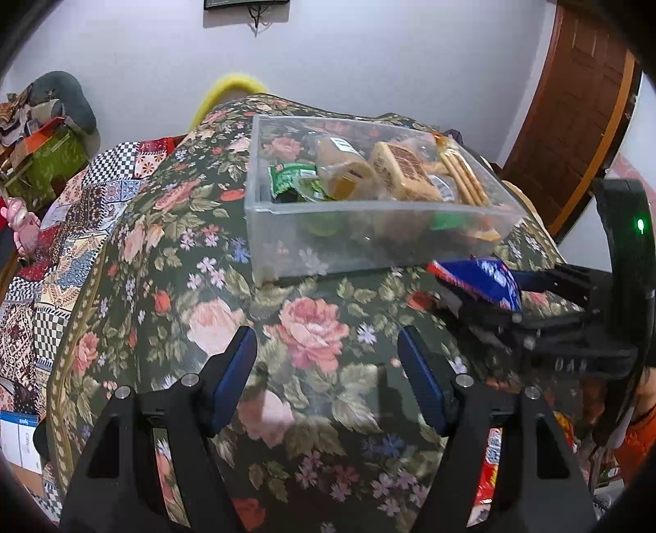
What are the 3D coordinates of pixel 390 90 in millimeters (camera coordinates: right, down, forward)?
(359, -1021, 1188)

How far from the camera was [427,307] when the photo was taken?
191 millimetres

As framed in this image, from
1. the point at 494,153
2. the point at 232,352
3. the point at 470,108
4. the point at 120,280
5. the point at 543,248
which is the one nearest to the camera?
the point at 232,352

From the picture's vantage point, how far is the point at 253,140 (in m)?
0.18

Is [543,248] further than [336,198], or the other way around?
[543,248]

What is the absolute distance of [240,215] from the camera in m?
0.23

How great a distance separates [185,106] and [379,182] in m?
1.36

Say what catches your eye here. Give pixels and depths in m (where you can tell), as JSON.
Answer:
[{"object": "green packet", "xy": [292, 178]}, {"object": "floral-covered counter", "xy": [196, 262], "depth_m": 0.186}]

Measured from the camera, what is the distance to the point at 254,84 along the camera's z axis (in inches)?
39.75

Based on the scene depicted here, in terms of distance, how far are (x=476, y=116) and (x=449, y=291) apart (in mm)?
1933

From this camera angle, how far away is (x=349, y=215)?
14.8 centimetres

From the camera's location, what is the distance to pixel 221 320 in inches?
6.54

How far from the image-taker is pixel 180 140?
0.62 meters

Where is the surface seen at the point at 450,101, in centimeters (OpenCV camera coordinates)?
(82.0, -109.5, 128.7)

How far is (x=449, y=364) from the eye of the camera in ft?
0.27

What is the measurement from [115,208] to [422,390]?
83.7 cm

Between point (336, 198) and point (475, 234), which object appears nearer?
point (336, 198)

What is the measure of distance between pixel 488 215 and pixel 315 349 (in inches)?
6.82
